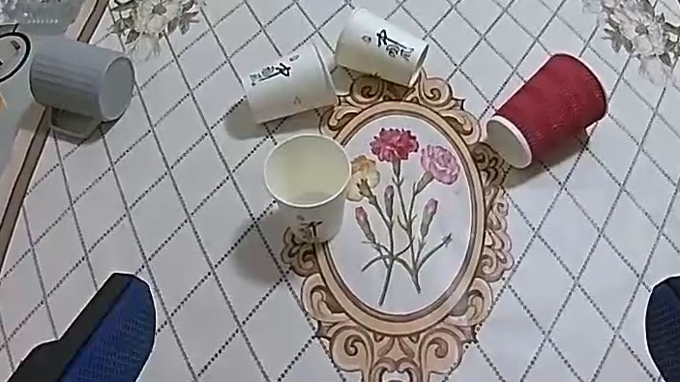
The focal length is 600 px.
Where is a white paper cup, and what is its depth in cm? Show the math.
Position in the image: (373, 48)
Edges: (340, 32), (419, 70)
Size in pixels = √((419 - 340)² + (70 - 32)²) = 88 px
Physical size ≈ 9.3 cm
Depth = focal length × physical size / size in pixels = 600 × 9.3 / 88 = 63.4 cm
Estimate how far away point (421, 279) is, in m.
0.527
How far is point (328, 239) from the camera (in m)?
0.548
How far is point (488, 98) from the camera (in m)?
0.667
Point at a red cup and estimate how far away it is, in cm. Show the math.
Position in the image: (561, 101)
Edges: (504, 158), (591, 72)
Size in pixels = √((591 - 504)² + (158 - 72)²) = 122 px
Physical size ≈ 12.6 cm
Depth = focal length × physical size / size in pixels = 600 × 12.6 / 122 = 62.0 cm
